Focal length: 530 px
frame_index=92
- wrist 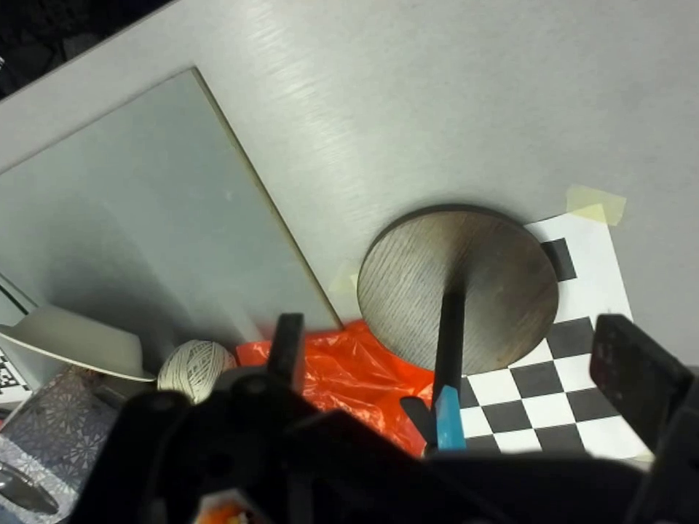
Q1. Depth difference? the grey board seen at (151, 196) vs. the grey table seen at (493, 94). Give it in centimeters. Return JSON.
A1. {"estimate_cm": 10.4}

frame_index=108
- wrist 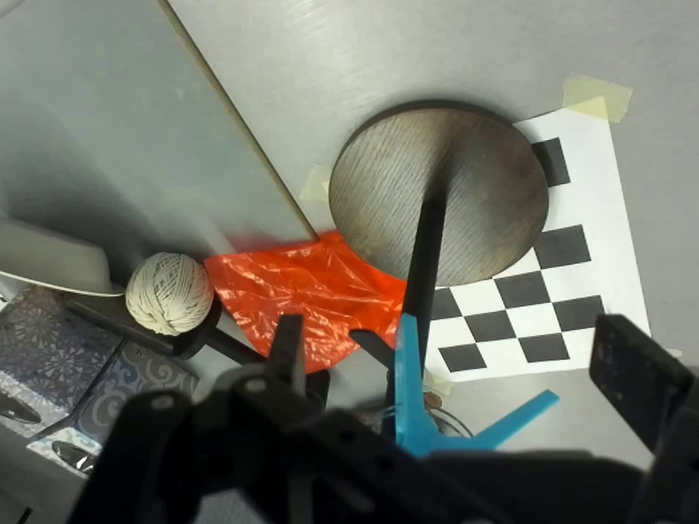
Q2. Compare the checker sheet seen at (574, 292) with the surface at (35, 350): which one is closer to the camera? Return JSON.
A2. {"estimate": "checker sheet seen at (574, 292)"}

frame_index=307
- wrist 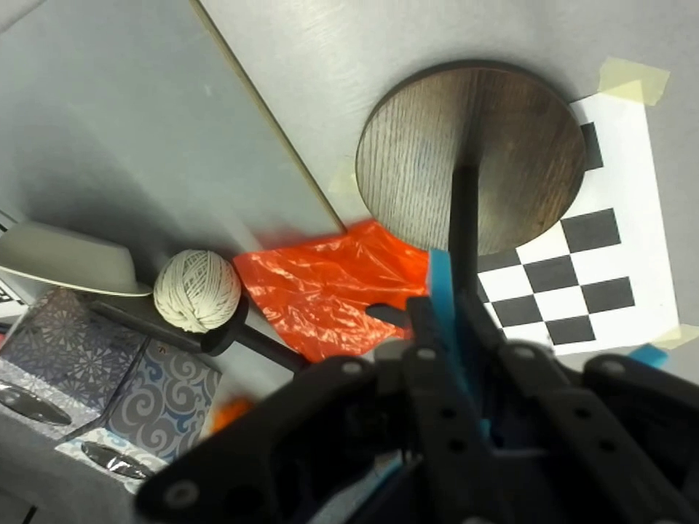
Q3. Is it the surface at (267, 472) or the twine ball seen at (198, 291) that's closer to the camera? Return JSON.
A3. {"estimate": "surface at (267, 472)"}

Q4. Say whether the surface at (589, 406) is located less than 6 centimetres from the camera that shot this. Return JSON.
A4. {"estimate": false}

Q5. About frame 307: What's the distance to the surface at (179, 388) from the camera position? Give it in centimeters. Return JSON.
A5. {"estimate_cm": 62.7}

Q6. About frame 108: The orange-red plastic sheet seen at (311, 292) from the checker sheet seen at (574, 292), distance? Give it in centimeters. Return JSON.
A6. {"estimate_cm": 22.9}

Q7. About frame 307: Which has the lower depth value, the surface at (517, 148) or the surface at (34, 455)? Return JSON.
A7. {"estimate": "surface at (517, 148)"}

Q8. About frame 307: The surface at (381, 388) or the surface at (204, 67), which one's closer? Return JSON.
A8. {"estimate": "surface at (381, 388)"}

